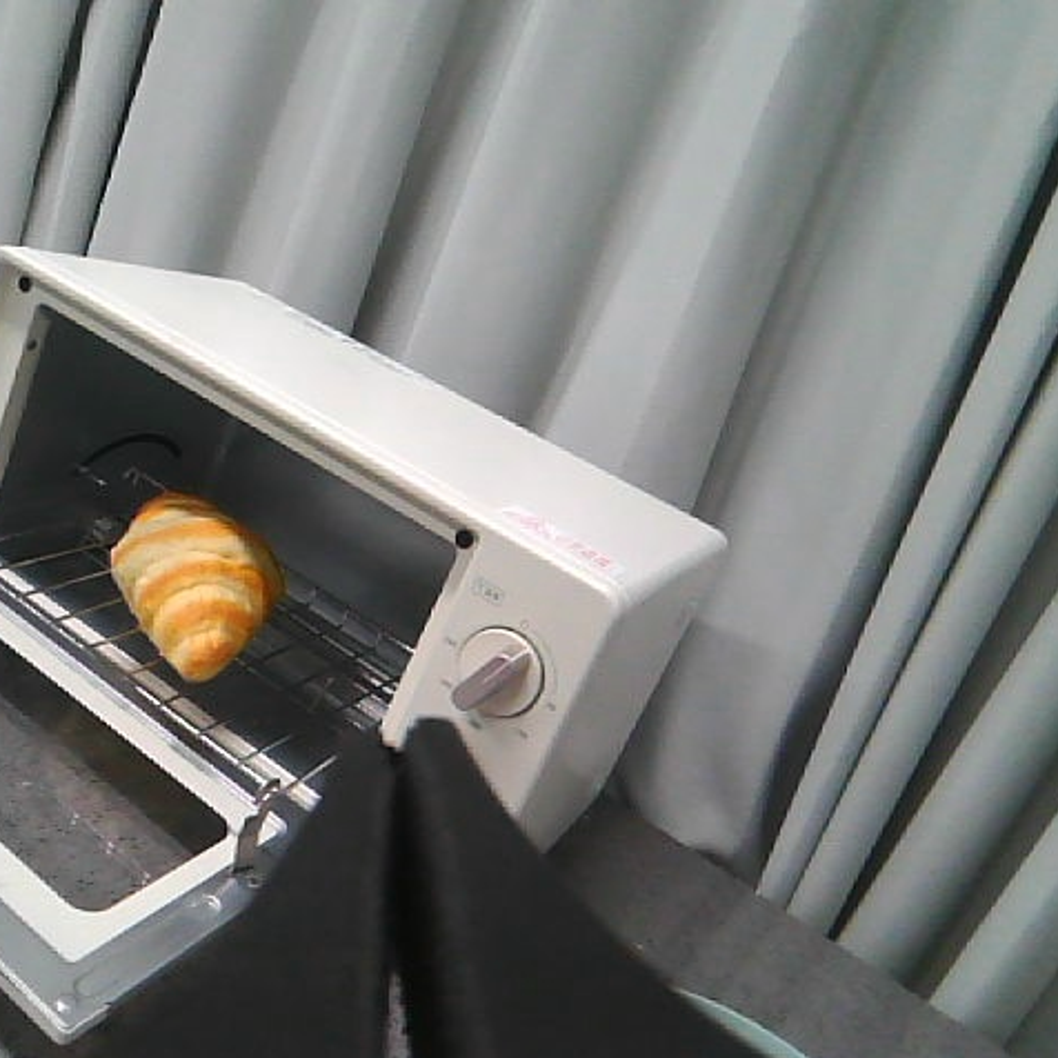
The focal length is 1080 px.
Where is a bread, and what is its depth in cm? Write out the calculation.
Location: (196, 576)
Opposite edges: (143, 627), (244, 527)
Span in the image = √((244 − 143)² + (627 − 527)²) = 142 px
True span ≈ 7.1 cm
Distance = focal length × true span / span in the image = 1080 × 7.1 / 142 = 54.0 cm
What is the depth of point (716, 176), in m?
0.67
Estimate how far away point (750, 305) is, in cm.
69.2
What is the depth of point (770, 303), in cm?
70.8
